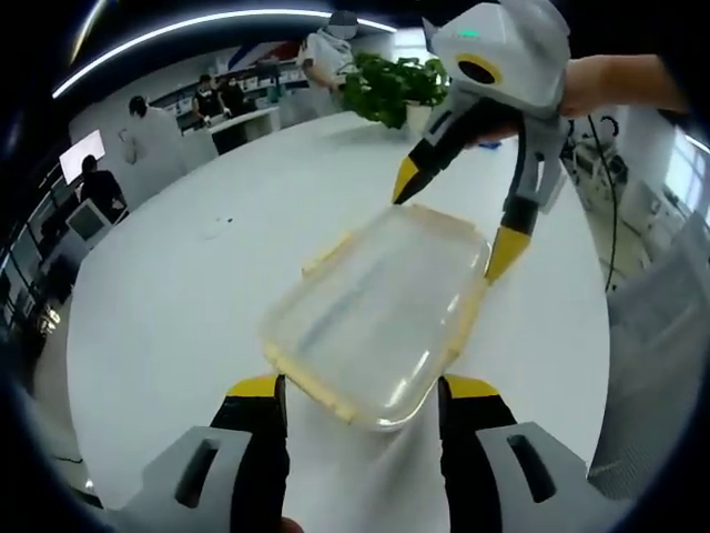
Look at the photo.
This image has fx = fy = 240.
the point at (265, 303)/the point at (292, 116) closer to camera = point at (265, 303)
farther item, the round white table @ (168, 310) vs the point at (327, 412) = round white table @ (168, 310)
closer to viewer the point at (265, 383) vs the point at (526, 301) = point at (265, 383)
